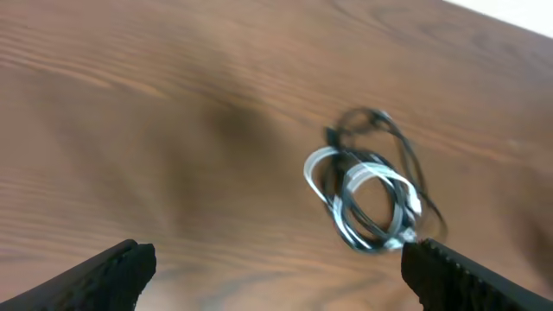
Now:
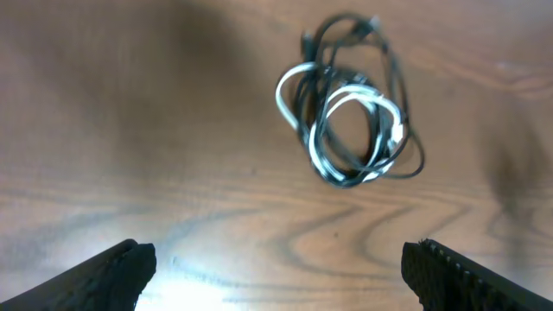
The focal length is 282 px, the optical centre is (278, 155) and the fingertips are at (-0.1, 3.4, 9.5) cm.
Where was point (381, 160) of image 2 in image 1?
[403, 228]
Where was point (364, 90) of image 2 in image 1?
[381, 168]
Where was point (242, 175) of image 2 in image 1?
[277, 242]
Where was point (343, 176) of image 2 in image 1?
[369, 243]
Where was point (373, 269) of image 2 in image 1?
out of view
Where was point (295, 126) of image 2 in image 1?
[324, 200]
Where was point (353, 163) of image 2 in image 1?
[377, 231]
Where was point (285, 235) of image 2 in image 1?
[318, 299]
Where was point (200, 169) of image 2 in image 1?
[240, 236]
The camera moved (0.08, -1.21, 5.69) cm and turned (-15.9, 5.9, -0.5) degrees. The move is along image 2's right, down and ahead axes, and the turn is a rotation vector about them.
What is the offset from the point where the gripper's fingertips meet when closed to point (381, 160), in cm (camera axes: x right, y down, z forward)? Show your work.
Same point in image 1: (403, 228)
Lens distortion: small
Without the rotation = (403, 228) rotated by (15.9, -5.9, 0.5) degrees = (366, 148)
Shift in x = 366 - 381 = -15 px
Pixels from centre = 366 - 278 = 88 px
Depth = (focal length × move right - pixels from centre × move ahead) / shift = (282 × 0.08 - 88 × 5.69) / (-15) = (22.56 - 500.72) / (-15) = -478.16 / (-15) = 31.9 cm
Right of the camera = (x - centre x) × depth / focal length = (381 - 278) × 31.9 / 282 = 11.7 cm
Down from the camera = (y - centre y) × depth / focal length = (160 - 155) × 31.9 / 282 = 0.6 cm
Offset = (right, down, depth) - fingertips = (11.7, 0.6, 31.9) - (-0.1, 3.4, 9.5) = (11.8, -2.8, 22.4) cm
Between the fingers? no
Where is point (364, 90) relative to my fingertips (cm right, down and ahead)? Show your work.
Same point in image 1: (381, 168)
Lens distortion: small
Without the rotation = (381, 168) rotated by (15.9, -5.9, 0.5) degrees = (351, 90)
Shift in x = 351 - 364 = -13 px
Pixels from centre = 351 - 278 = 73 px
Depth = (focal length × move right - pixels from centre × move ahead) / shift = (282 × 0.08 - 73 × 5.69) / (-13) = (22.56 - 415.37) / (-13) = -392.81 / (-13) = 30.2 cm
Right of the camera = (x - centre x) × depth / focal length = (364 - 278) × 30.2 / 282 = 9.2 cm
Down from the camera = (y - centre y) × depth / focal length = (90 - 155) × 30.2 / 282 = -7.0 cm
Offset = (right, down, depth) - fingertips = (9.2, -7.0, 30.2) - (-0.1, 3.4, 9.5) = (9.3, -10.4, 20.7) cm
Between the fingers? no
